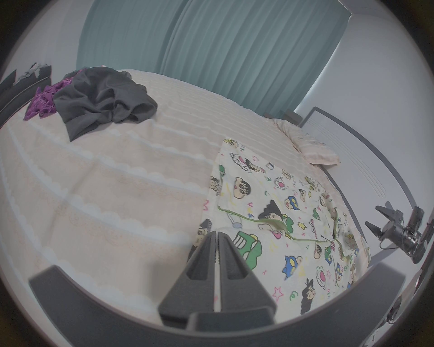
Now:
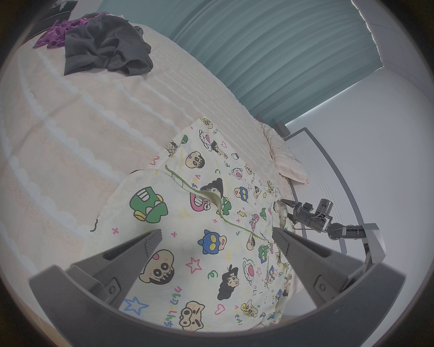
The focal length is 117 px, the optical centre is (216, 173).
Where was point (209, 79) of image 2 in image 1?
[209, 98]
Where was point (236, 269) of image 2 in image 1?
[312, 281]
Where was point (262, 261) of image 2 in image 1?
[329, 262]
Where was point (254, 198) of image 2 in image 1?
[303, 202]
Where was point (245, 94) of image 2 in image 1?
[245, 98]
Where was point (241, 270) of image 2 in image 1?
[315, 280]
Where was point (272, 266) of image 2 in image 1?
[337, 263]
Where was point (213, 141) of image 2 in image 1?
[246, 160]
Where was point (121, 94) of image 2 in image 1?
[140, 144]
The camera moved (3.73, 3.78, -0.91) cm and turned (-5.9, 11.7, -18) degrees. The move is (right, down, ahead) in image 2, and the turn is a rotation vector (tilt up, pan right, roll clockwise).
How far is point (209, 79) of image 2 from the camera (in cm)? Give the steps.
Same point in image 1: (209, 98)
Lens distortion: too large to triangulate
Depth ≈ 66.3 cm
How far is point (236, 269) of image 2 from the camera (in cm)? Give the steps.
Same point in image 1: (312, 281)
Lens distortion: too large to triangulate
Depth ≈ 18.1 cm
